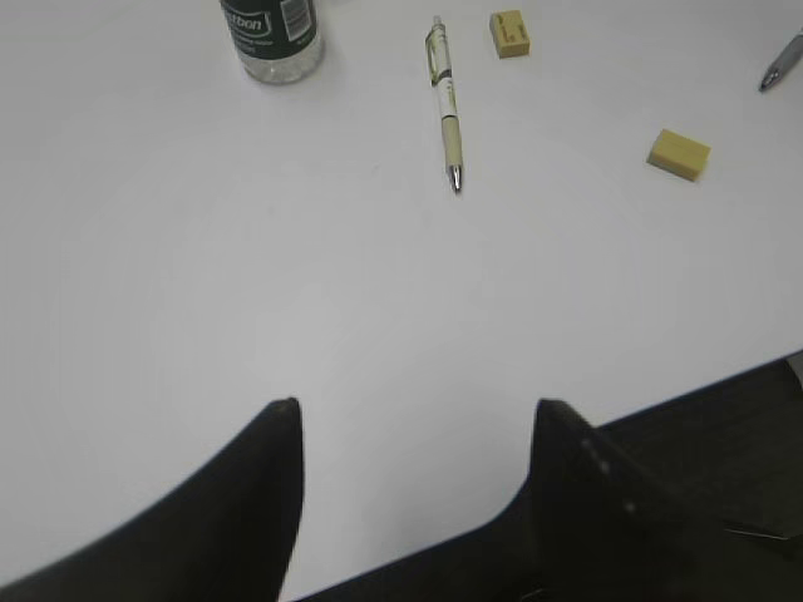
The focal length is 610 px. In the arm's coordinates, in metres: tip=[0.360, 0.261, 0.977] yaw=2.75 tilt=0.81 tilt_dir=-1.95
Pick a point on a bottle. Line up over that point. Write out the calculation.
Bottle: at (274, 31)
Where the gripper would land: (410, 519)
Gap right in the picture ≈ -0.086 m
Gap up in the picture ≈ 0.279 m
Picture right, in the arm's axes = (cos(yaw), sin(yaw)) = (cos(2.75), sin(2.75)) = (-0.924, 0.382)
Picture up, in the arm's axes = (-sin(yaw), cos(yaw)) = (-0.382, -0.924)
Move = gap right * picture right + gap up * picture up = -0.086 * (-0.924, 0.382) + 0.279 * (-0.382, -0.924) = (-0.027, -0.291) m
Target = tip + move = (0.360, 0.261) + (-0.027, -0.291) = (0.333, -0.030) m
Distance to move = sqrt((-0.027)^2 + (-0.291)^2) = 0.292 m
Lined up before the move (within 0.02 m)? 0.292 >= 0.02, so no
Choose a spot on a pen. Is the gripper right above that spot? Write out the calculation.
Pen: at (439, 59)
Where the gripper would land: (410, 519)
Gap right in the picture ≈ 0.019 m
Gap up in the picture ≈ 0.295 m
Picture right, in the arm's axes = (cos(yaw), sin(yaw)) = (cos(2.75), sin(2.75)) = (-0.924, 0.382)
Picture up, in the arm's axes = (-sin(yaw), cos(yaw)) = (-0.382, -0.924)
Move = gap right * picture right + gap up * picture up = 0.019 * (-0.924, 0.382) + 0.295 * (-0.382, -0.924) = (-0.130, -0.265) m
Target = tip + move = (0.360, 0.261) + (-0.130, -0.265) = (0.230, -0.004) m
Distance to move = sqrt((-0.130)^2 + (-0.265)^2) = 0.295 m
Lined up (within 0.02 m)? 0.295 >= 0.02, so no
